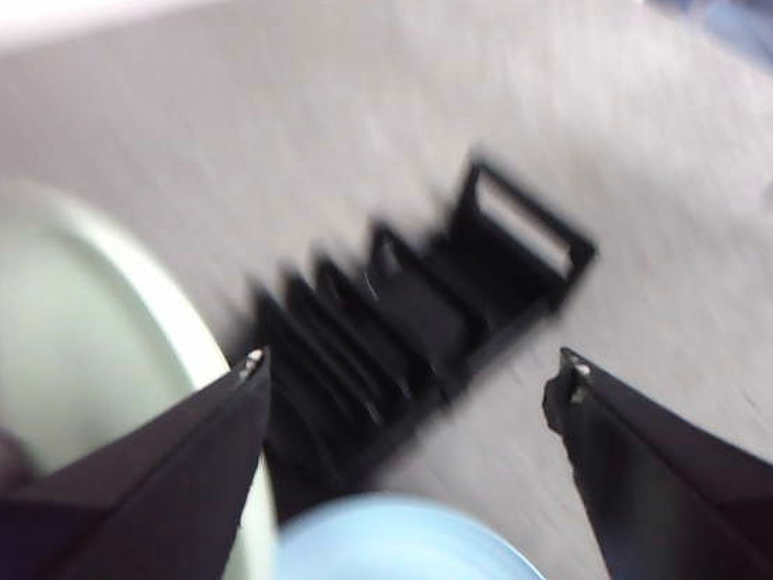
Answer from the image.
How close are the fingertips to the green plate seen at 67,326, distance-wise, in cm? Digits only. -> 23.3
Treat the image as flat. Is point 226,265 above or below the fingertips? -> above
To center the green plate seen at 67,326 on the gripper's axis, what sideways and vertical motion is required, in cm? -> left 16.2, down 7.0
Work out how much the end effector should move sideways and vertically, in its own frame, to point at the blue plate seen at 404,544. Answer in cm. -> left 0.6, down 21.2
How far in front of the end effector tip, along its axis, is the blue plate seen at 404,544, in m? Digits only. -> 0.163
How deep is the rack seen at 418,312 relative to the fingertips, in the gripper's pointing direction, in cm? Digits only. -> 27.9
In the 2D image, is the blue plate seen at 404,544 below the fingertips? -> yes
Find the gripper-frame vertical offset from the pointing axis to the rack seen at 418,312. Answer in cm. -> down 12.7
